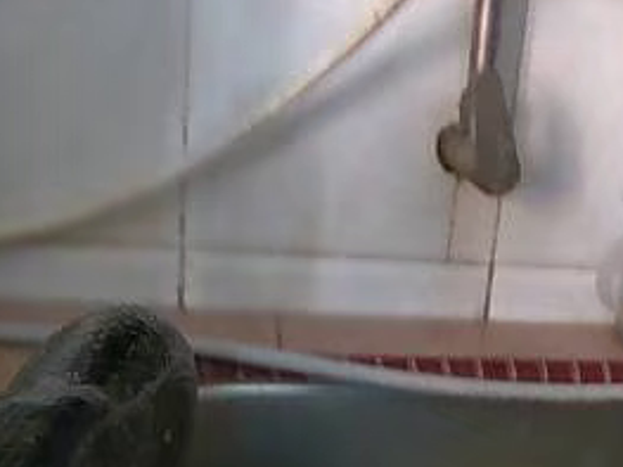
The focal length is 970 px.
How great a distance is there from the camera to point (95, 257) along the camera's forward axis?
1.866 feet

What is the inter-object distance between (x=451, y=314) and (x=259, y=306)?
120mm

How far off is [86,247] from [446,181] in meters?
0.21

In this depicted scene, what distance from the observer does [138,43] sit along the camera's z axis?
0.54m

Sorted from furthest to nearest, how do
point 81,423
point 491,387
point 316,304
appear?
point 316,304 > point 491,387 > point 81,423

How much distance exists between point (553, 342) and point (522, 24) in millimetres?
190

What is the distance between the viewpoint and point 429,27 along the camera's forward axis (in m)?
0.55

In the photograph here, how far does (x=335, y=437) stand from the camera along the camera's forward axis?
51.5 cm

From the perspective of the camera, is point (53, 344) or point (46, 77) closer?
point (53, 344)

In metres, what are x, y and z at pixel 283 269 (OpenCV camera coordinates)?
(-0.016, 0.022, 0.582)

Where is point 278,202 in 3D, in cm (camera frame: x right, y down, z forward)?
(-1.9, -1.8, 57.1)

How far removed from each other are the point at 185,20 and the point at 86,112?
0.244ft

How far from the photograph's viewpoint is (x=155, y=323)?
10.1 centimetres

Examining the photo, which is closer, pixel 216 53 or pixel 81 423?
pixel 81 423

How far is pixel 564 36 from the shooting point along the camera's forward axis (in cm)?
56.0

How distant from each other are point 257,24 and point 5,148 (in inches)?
5.99

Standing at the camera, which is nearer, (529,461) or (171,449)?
(171,449)

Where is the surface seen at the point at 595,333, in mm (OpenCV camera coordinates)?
(179, 62, 587)

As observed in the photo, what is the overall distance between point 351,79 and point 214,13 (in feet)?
0.27

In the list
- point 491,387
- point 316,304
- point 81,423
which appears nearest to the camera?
point 81,423

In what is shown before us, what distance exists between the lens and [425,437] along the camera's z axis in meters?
0.52

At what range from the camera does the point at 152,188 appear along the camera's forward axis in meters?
0.55

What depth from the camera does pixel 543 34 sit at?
1.831 ft
